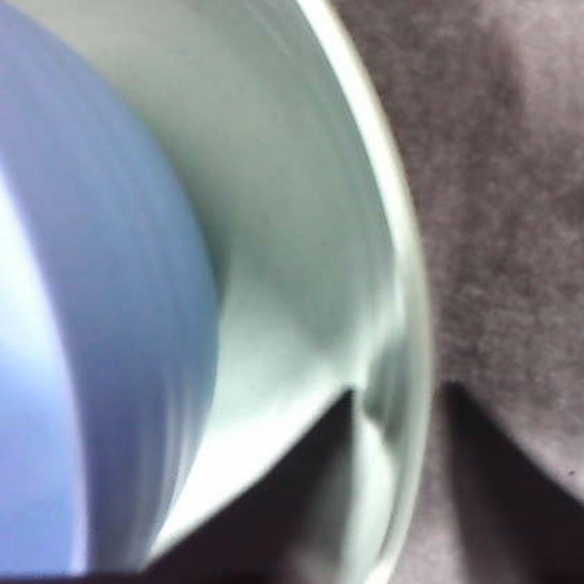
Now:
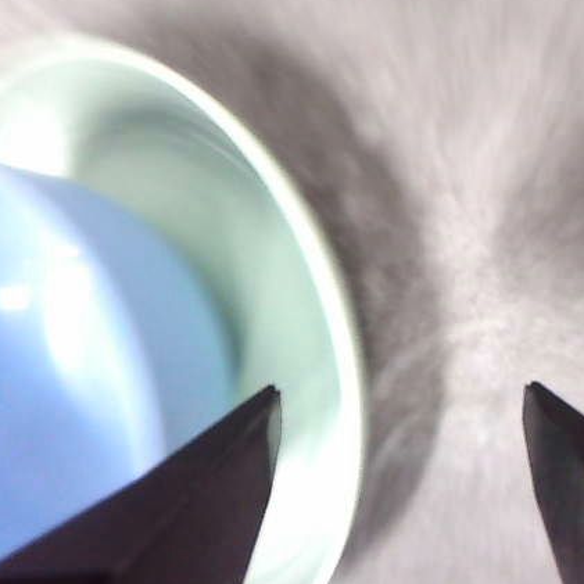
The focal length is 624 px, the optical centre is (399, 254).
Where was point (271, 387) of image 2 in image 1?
on the gripper
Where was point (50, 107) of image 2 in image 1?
out of view
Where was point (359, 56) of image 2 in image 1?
out of view
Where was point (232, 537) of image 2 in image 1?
on the gripper
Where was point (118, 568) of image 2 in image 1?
on the gripper
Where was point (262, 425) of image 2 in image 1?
on the gripper
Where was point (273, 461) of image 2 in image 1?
on the gripper
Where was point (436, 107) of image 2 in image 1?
out of view
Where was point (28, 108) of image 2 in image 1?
out of view
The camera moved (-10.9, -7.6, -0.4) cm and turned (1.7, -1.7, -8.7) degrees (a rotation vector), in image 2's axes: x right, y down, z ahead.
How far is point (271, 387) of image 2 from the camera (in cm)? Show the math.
Match in image 1: it moves with the camera, so can't triangulate
Depth ~ 12.0 cm
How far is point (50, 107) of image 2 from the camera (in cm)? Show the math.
Match in image 1: out of view, so can't triangulate
Depth ~ 20.5 cm
